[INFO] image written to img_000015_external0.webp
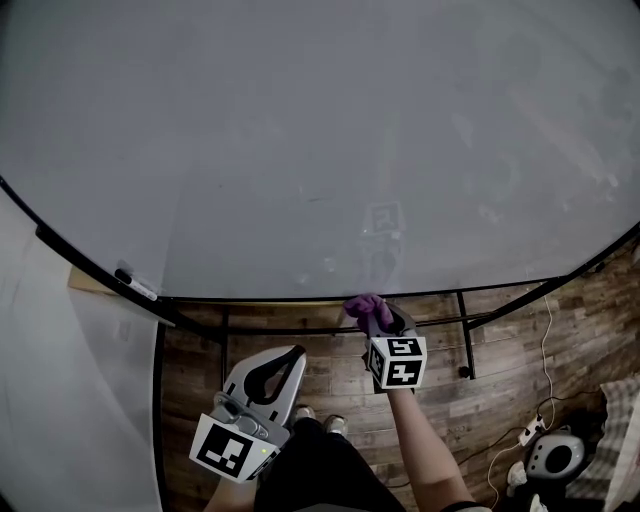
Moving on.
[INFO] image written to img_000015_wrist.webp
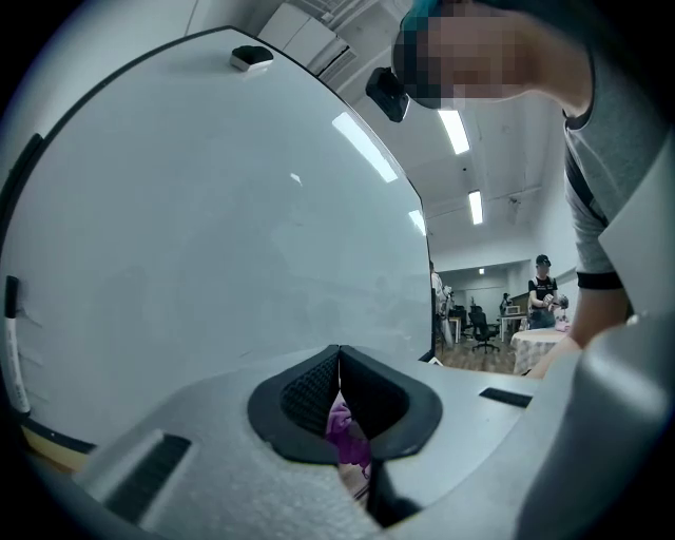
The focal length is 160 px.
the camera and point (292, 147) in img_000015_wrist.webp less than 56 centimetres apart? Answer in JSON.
{"result": true}
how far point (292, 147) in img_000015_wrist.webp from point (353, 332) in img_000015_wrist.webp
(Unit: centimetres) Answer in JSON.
{"result_cm": 36.8}
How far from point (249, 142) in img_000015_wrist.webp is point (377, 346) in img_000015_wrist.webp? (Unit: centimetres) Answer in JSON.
{"result_cm": 46.6}
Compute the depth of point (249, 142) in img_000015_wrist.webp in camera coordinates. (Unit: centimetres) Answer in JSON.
{"result_cm": 18.4}
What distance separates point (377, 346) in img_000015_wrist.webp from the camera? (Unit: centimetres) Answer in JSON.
{"result_cm": 34.7}
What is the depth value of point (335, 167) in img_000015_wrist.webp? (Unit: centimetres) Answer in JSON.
{"result_cm": 32.3}
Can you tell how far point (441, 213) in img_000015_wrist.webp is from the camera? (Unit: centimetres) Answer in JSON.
{"result_cm": 365.6}
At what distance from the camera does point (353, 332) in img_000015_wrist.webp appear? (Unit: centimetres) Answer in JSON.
{"result_cm": 29.7}
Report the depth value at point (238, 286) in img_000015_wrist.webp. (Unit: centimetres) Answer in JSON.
{"result_cm": 16.6}
